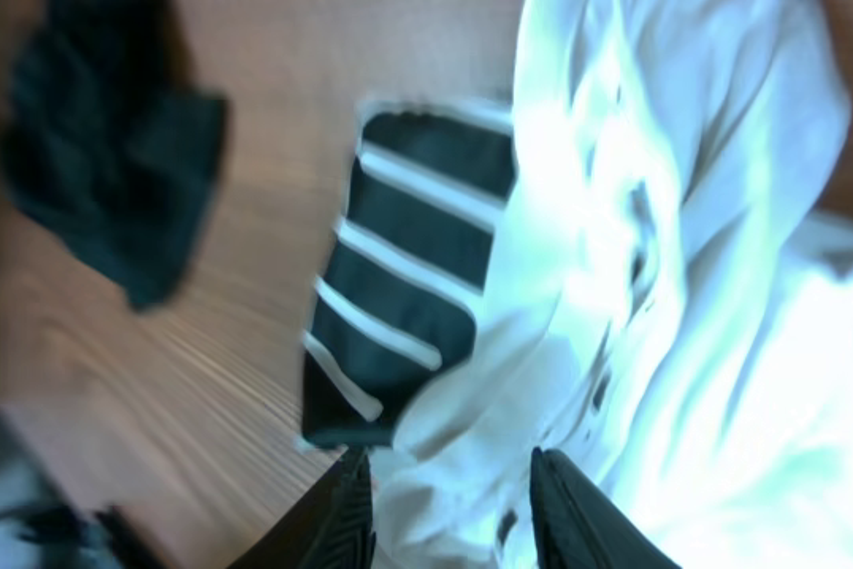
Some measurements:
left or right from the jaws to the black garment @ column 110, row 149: left
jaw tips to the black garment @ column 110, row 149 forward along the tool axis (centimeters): 27.9
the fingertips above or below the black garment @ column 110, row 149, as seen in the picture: below
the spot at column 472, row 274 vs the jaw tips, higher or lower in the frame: higher
